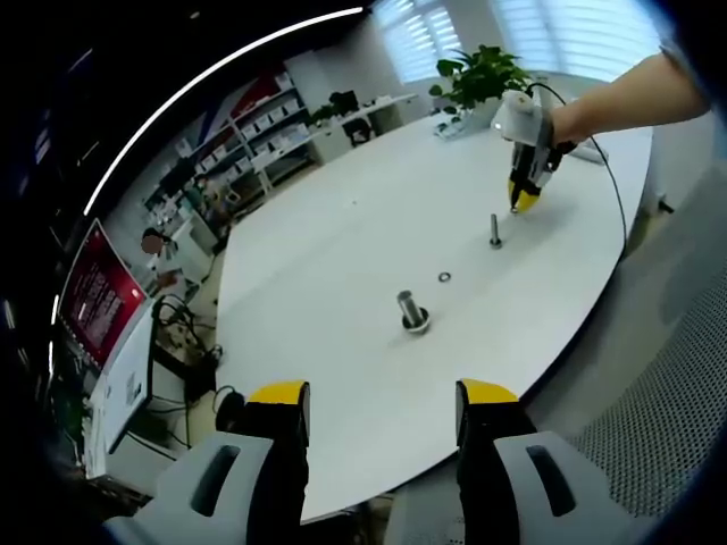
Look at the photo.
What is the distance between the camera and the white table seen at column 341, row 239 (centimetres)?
It's roughly 55.2 centimetres from the lens.

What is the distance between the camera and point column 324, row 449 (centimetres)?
It's roughly 24.5 centimetres from the lens.

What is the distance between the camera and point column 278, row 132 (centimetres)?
It's roughly 465.0 centimetres from the lens.

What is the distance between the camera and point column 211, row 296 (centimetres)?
It's roughly 244.3 centimetres from the lens.

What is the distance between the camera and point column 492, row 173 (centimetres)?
It's roughly 52.7 centimetres from the lens.

